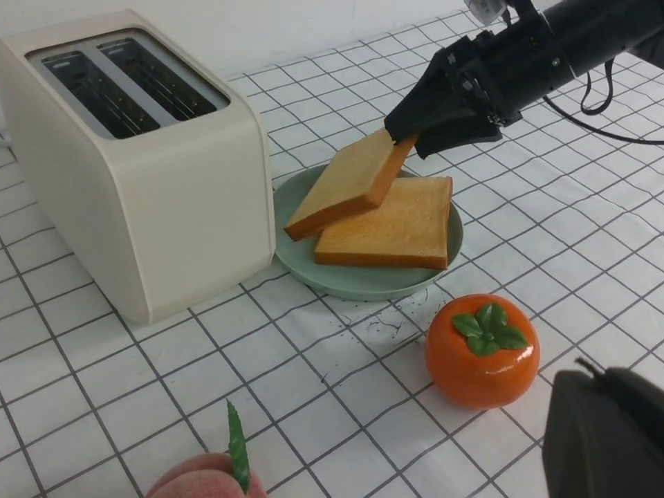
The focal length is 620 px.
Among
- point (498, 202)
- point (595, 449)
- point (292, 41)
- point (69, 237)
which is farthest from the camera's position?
point (292, 41)

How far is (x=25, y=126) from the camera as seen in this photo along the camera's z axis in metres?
0.487

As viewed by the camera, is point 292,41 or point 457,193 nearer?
point 457,193

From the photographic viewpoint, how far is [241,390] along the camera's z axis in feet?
1.494

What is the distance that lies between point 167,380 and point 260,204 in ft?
0.477

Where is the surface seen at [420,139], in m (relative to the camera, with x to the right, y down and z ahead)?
(0.078, -0.096, 0.544)

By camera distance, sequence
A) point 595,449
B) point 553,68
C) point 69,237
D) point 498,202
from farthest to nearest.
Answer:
point 498,202
point 69,237
point 553,68
point 595,449

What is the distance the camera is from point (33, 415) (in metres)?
0.427

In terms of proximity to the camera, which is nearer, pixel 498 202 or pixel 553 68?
pixel 553 68

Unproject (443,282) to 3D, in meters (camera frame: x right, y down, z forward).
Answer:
(0.099, 0.030, 0.551)

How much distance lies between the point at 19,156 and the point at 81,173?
166mm

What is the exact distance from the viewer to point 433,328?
44.7 cm

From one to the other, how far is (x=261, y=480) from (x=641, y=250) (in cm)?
42.1

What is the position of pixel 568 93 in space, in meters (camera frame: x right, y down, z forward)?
(0.311, -0.206, 0.821)

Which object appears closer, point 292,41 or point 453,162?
point 453,162

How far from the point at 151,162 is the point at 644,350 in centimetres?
41.0

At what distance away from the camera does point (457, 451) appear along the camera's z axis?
43.3 cm

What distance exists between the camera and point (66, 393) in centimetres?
44.1

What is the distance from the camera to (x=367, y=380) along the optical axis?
0.467 m

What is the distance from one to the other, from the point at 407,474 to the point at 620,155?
1.605ft

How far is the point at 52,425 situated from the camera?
423 mm

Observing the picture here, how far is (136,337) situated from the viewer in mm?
482

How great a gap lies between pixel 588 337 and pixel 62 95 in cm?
44.1
